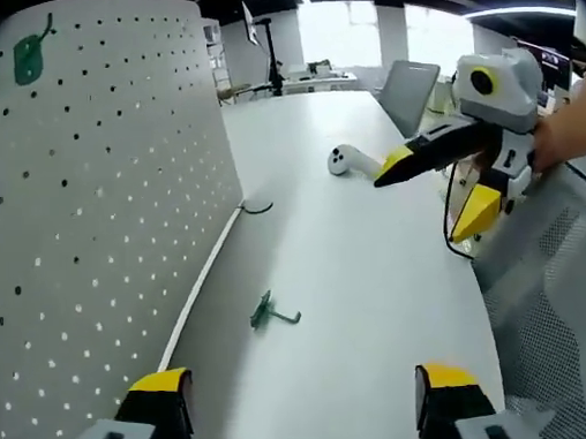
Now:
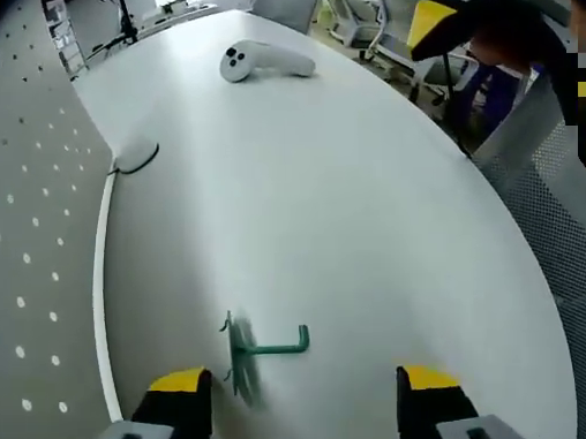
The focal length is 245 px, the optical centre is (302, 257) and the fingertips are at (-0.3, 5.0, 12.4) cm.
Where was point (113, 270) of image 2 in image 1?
[216, 270]
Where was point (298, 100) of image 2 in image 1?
[368, 202]
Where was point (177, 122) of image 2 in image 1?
[289, 192]
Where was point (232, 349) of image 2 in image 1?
[260, 306]
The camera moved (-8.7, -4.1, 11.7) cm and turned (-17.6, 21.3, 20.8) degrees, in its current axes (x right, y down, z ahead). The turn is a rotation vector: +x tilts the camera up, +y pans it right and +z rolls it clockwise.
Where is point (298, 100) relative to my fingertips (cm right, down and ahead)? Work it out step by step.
In image 1: (368, 202)
Lens distortion: significant, but it mostly cancels in the depth
With the camera's turn undone = (368, 202) rotated by (17.6, -21.3, -20.8) degrees = (237, 111)
Parallax in x = 237 − 298 = -61 px
Pixels from centre = 237 − 302 = -65 px
Depth = (focal length × move right − pixels from centre × move ahead) / parallax = (245 × (-8.7) − (-65) × 11.7) / (-61) = (-2131.5 − (-760.5)) / (-61) = -1371 / (-61) = 22.5 cm
Right of the camera ≈ -0.4 cm
Down from the camera ≈ -16.9 cm
From the fingertips = (right, down, depth) − fingertips = (-0.4, -16.9, 22.5) − (-0.3, 5.0, 12.4) = (-0.1, -21.9, 10.1) cm
Between the fingers? no
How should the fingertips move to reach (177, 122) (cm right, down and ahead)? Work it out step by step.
In image 1: (289, 192)
Lens distortion: too large to triangulate
Estimated depth ≈ 22.2 cm
Right of the camera ≈ -14.3 cm
Down from the camera ≈ -15.4 cm
From the fingertips = (right, down, depth) − fingertips = (-14.3, -15.4, 22.2) − (-0.3, 5.0, 12.4) = (-14.0, -20.4, 9.8) cm
Between the fingers? no
